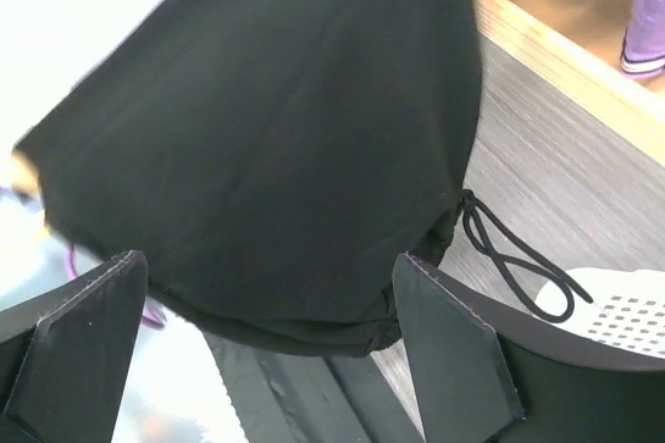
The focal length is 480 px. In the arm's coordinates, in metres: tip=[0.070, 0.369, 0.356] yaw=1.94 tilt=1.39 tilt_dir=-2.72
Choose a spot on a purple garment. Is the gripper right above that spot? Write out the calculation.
Purple garment: pixel (644, 37)
Where the gripper would land: (377, 404)
Offset right in the picture ~ 0.262 m
Offset up in the picture ~ 0.263 m
Picture right, in the arm's axes = (cos(yaw), sin(yaw)) = (cos(1.94), sin(1.94)) = (-0.361, 0.933)
Picture up, in the arm's axes = (-sin(yaw), cos(yaw)) = (-0.933, -0.361)
Move = offset right * picture right + offset up * picture up = 0.262 * (-0.361, 0.933) + 0.263 * (-0.933, -0.361) = (-0.340, 0.150) m
Target = tip + move = (0.070, 0.369) + (-0.340, 0.150) = (-0.270, 0.519) m
Length of the move = sqrt((-0.340)**2 + 0.150**2) = 0.372 m
Lined up (within 0.02 m)? 0.372 >= 0.02, so no
